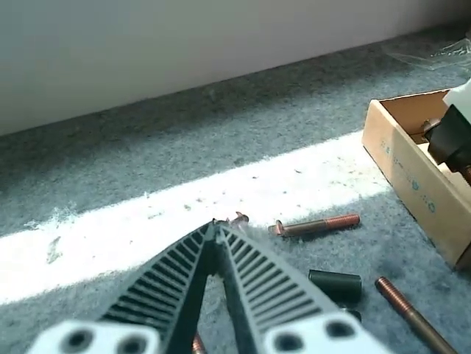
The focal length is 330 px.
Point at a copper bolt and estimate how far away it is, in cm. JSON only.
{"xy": [335, 223], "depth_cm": 26.7}
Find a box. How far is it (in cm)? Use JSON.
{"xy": [436, 195], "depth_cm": 23.5}
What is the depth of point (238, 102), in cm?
42.7
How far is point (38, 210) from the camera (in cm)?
31.9
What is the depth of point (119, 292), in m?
0.09
